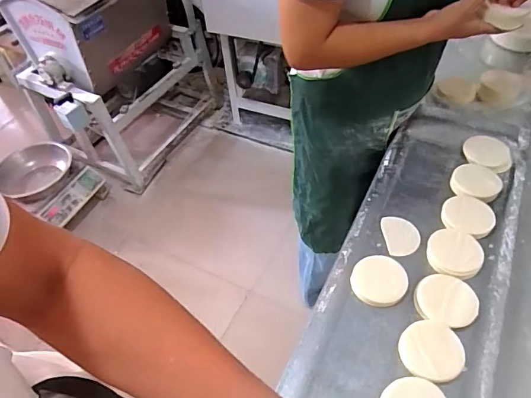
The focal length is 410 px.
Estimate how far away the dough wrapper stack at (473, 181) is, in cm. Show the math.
Opposite edges: (451, 175), (502, 189)
Physical span ≈ 10.2 cm
Span in the image = √((502 − 451)² + (189 − 175)²) = 53 px
Depth = focal length × physical span / span in the image = 410 × 10.2 / 53 = 78.9 cm
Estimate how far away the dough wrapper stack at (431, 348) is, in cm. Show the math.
Opposite edges: (398, 351), (465, 351)
Physical span ≈ 9.7 cm
Span in the image = 465 − 398 = 67 px
Depth = focal length × physical span / span in the image = 410 × 9.7 / 67 = 59.4 cm
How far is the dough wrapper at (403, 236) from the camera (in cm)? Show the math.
Opposite edges: (383, 236), (420, 236)
Physical span ≈ 6.8 cm
Span in the image = 420 − 383 = 37 px
Depth = focal length × physical span / span in the image = 410 × 6.8 / 37 = 75.4 cm
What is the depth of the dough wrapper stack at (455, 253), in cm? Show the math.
Opposite edges: (426, 253), (484, 254)
Physical span ≈ 9.8 cm
Span in the image = √((484 − 426)² + (254 − 253)²) = 58 px
Depth = focal length × physical span / span in the image = 410 × 9.8 / 58 = 69.3 cm
